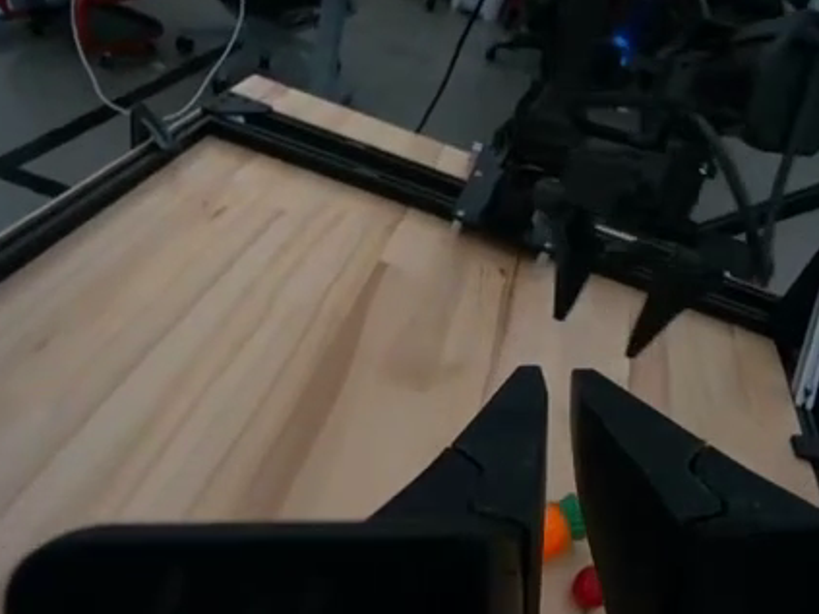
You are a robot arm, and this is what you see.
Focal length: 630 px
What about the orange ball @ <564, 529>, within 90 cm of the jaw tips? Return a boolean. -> True
